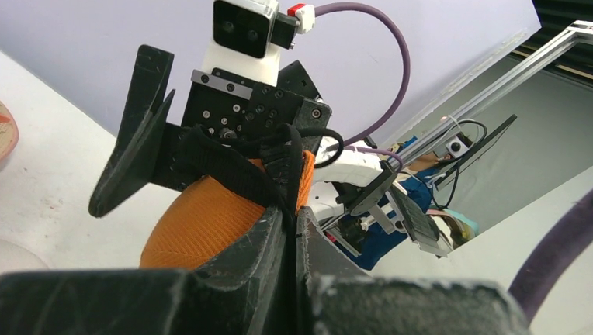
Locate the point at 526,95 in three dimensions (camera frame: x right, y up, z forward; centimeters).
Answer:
(223.4, 69.6, 319.1)

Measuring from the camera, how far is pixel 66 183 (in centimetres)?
57.1

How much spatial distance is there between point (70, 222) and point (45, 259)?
0.249 ft

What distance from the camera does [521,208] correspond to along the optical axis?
103.81 inches

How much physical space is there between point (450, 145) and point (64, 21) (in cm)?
88.6

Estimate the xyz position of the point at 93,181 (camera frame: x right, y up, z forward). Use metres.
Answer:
(-0.374, -0.025, 0.622)

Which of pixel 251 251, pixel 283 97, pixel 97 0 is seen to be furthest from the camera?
pixel 97 0

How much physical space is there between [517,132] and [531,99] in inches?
15.58

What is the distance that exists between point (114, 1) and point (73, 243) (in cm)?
46.5

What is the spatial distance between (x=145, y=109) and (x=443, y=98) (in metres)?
0.857

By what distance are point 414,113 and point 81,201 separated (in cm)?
80.5

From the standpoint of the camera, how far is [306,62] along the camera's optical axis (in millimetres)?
810

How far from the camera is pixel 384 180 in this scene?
0.569 m

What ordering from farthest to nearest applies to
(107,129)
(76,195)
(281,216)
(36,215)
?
(107,129), (76,195), (36,215), (281,216)

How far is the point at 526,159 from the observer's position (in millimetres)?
2838

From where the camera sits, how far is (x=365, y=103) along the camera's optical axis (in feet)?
2.915

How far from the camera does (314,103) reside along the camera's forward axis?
0.793 feet

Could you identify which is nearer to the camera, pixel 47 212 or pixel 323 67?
pixel 47 212

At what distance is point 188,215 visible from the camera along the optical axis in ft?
0.561

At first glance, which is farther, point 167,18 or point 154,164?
point 167,18

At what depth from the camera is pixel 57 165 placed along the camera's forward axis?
58.1 centimetres

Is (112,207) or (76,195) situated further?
(76,195)

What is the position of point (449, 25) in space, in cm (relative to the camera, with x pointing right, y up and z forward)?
(37.8, 34.9, 81.9)
